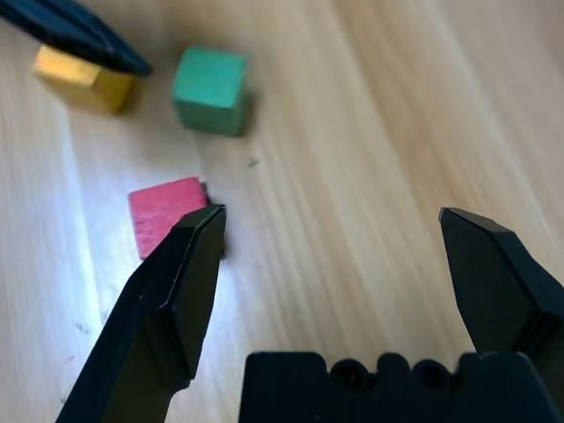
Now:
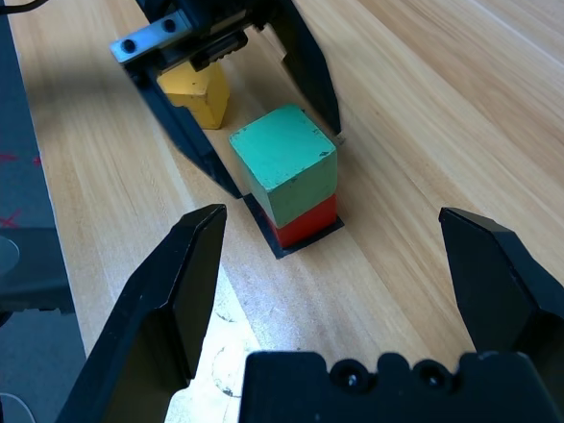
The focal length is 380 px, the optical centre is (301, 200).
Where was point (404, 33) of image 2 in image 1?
[363, 43]
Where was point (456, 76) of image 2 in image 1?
[397, 112]
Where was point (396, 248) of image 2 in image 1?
[272, 287]
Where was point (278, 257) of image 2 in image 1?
hidden
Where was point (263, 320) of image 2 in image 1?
hidden
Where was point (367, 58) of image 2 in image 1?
[315, 64]
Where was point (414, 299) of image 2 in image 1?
[271, 342]
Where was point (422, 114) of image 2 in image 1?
[347, 147]
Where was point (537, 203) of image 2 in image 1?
[418, 273]
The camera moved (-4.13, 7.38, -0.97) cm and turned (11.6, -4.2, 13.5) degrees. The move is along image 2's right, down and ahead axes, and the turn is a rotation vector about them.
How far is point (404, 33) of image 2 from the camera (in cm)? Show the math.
Same point in image 1: (363, 43)
Lens distortion: small
With the camera's turn undone = (363, 43) rotated by (-11.6, 4.2, -13.5) degrees = (359, 113)
Disparity in y = 113 - 33 = 80 px
Pixels from centre = 113 - 200 = -87 px
Depth = (focal length * move down - pixels from centre * move ahead) / disparity = (380 * 7.38 - (-87) * (-0.97)) / 80 = (2804.4 - 84.39) / 80 = 2720.01 / 80 = 34.0 cm
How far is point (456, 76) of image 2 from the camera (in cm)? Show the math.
Same point in image 1: (397, 112)
Lens distortion: small
With the camera's turn undone = (397, 112) rotated by (-11.6, 4.2, -13.5) degrees = (409, 166)
Disparity in y = 166 - 76 = 90 px
Pixels from centre = 166 - 200 = -34 px
Depth = (focal length * move down - pixels from centre * move ahead) / disparity = (380 * 7.38 - (-34) * (-0.97)) / 90 = (2804.4 - 32.98) / 90 = 2771.42 / 90 = 30.8 cm
